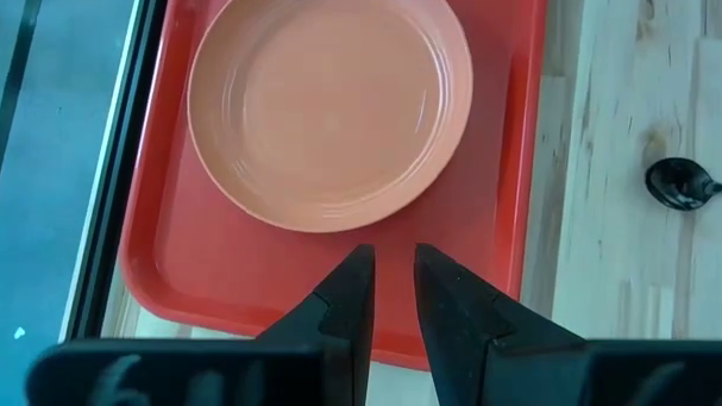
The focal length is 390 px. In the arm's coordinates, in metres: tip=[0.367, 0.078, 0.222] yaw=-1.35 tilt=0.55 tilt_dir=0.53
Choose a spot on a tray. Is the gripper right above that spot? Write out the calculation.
Tray: at (221, 270)
Going straight down, the gripper lands at: (425, 262)
Offset right in the image ≈ -0.188 m
Offset up in the image ≈ -0.007 m
Image right, in the arm's axes = (cos(yaw), sin(yaw)) = (cos(-1.35), sin(-1.35)) = (0.219, -0.976)
Image up, in the arm's axes = (-sin(yaw), cos(yaw)) = (0.976, 0.219)
Move = offset right × image right + offset up × image up = -0.188 × (0.219, -0.976) + (-0.007) × (0.976, 0.219) = (-0.048, 0.182) m
New position = tip + move = (0.367, 0.078) + (-0.048, 0.182) = (0.319, 0.260) m
Length of the move = √((-0.048)² + 0.182²) = 0.188 m
Lined up (within 0.02 m)? 0.188 ≥ 0.02, so no
